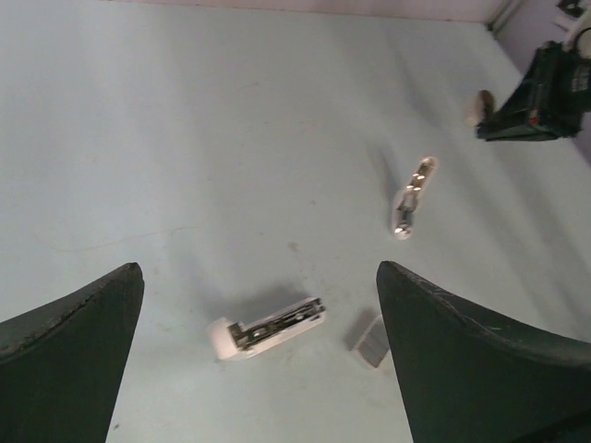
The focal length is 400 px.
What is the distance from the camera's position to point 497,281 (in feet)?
1.774

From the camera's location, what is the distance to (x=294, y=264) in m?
0.454

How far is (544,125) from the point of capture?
46.8 cm

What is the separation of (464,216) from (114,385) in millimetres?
550

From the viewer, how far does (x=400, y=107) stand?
2.139ft

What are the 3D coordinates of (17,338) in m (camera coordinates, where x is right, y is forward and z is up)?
(-0.056, 0.075, -0.023)

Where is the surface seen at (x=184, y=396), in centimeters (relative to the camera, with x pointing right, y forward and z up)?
(-10.1, 35.2, -15.9)

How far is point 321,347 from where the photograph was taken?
0.418m

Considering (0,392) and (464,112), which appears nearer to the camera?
(0,392)

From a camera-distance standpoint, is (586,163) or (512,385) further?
(586,163)

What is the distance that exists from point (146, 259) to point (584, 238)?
25.26 inches

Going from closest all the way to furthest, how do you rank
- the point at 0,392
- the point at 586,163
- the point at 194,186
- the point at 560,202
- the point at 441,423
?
the point at 0,392
the point at 441,423
the point at 194,186
the point at 560,202
the point at 586,163

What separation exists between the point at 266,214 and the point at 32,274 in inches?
9.87

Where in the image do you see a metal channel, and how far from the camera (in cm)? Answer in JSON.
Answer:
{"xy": [267, 326], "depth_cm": 38.0}

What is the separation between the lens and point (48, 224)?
0.383m

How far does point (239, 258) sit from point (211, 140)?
0.164 m

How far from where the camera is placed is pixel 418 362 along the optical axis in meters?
0.112

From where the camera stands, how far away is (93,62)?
0.499 meters
